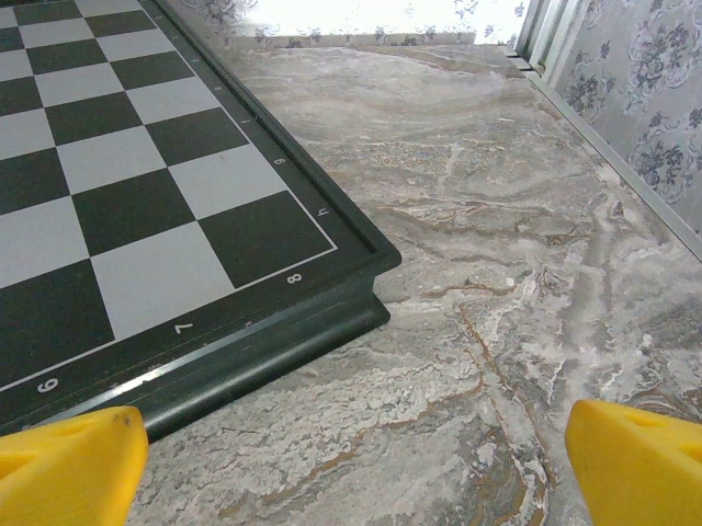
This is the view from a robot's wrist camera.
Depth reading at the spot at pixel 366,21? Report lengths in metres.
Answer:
Around 0.408 metres
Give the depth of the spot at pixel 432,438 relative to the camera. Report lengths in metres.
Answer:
Around 0.157 metres
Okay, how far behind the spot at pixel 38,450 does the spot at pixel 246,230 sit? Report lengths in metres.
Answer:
Around 0.094 metres
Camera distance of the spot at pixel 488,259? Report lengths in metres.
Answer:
Around 0.218 metres
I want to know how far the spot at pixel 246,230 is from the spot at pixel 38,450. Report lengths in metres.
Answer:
Around 0.105 metres
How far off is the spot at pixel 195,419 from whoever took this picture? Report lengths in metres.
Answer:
Around 0.156 metres
